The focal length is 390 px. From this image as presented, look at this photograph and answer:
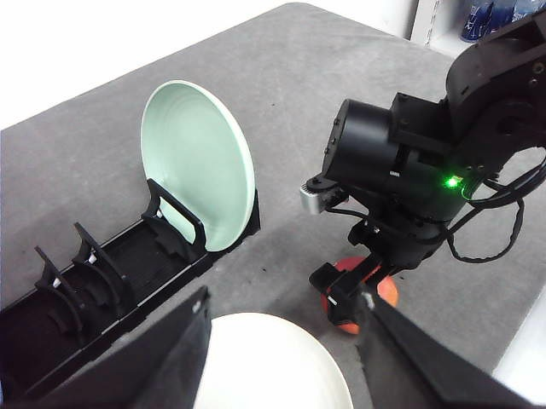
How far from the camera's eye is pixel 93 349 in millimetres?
406

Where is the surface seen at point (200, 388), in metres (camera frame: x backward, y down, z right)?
(-0.390, 0.186, -0.083)

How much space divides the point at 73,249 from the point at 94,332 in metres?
0.144

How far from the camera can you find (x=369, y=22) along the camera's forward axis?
1.316m

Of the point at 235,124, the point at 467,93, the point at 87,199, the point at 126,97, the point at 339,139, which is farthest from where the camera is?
the point at 126,97

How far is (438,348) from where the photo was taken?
0.086 meters

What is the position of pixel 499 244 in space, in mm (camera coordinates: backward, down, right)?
(-505, 53, 279)

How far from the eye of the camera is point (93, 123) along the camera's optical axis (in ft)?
2.216

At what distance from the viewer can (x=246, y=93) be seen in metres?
0.736

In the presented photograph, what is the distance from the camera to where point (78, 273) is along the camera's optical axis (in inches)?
18.31

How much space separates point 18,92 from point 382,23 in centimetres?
116.1

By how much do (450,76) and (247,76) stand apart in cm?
57.3

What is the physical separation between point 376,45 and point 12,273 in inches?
30.90

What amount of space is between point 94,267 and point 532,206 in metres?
0.580

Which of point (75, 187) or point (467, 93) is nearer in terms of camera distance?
point (467, 93)

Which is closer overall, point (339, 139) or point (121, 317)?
point (339, 139)

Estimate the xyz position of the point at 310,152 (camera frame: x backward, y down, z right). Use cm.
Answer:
(-62.4, -8.2, 4.3)

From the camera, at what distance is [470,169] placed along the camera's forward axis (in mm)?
258

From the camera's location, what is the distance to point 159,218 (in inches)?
19.91

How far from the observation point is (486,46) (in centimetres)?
23.7

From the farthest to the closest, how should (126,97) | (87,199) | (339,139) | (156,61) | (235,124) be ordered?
(156,61) → (126,97) → (87,199) → (235,124) → (339,139)

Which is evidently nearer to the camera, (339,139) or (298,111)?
(339,139)

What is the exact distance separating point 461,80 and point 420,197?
0.084 m
